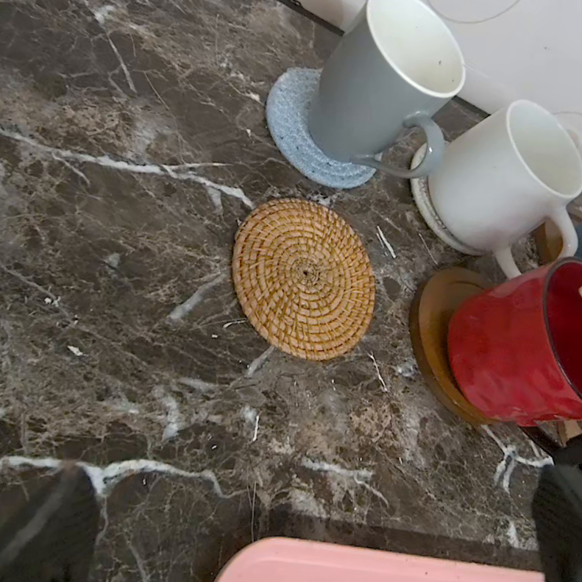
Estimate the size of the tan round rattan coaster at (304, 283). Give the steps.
True size ≈ 10.3 cm
Edges: (303, 200), (303, 357)
Apparent size = 357 − 200 = 157 px
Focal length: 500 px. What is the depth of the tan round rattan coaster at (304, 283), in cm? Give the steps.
Distance = focal length × true size ÷ apparent size = 500 × 10.3 ÷ 157 = 32.8 cm
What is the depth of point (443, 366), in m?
0.346
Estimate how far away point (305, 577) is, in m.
0.253
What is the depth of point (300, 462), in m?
0.281
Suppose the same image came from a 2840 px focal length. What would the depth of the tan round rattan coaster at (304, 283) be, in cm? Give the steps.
Distance = focal length × true size ÷ apparent size = 2840 × 10.3 ÷ 157 = 186.3 cm
